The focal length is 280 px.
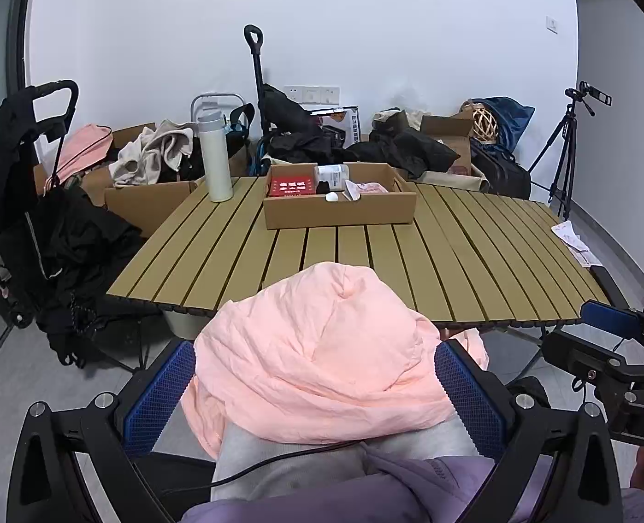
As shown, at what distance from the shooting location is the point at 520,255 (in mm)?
516

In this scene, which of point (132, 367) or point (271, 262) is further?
point (132, 367)

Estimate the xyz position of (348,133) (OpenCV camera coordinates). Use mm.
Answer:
(118, -557, 1150)

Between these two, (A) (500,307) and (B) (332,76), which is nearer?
(A) (500,307)

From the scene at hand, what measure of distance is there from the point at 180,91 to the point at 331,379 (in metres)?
1.474

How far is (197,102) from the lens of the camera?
114.0 cm

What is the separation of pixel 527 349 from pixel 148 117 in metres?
2.091

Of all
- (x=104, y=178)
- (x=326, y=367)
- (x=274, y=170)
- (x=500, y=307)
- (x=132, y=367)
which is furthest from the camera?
(x=104, y=178)

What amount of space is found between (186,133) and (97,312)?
0.607 meters

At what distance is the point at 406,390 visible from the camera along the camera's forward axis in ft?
0.778

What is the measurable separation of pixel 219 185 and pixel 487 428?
0.704 metres

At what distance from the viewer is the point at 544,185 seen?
1.193m

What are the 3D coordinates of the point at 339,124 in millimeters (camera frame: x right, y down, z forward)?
(77, -594, 1128)

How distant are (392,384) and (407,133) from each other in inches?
29.34

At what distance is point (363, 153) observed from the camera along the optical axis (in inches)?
40.99

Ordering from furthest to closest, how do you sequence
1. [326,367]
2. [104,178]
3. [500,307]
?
[104,178], [500,307], [326,367]

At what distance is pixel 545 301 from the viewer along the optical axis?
40.5 cm

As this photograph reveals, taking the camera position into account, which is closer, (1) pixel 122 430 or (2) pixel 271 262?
(1) pixel 122 430

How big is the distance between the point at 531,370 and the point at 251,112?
1522 millimetres

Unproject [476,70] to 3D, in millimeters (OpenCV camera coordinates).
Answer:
(737, -892, 960)

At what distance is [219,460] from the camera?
0.224 metres

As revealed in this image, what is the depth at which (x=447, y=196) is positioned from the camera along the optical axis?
0.739m

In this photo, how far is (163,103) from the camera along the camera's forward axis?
1136 millimetres
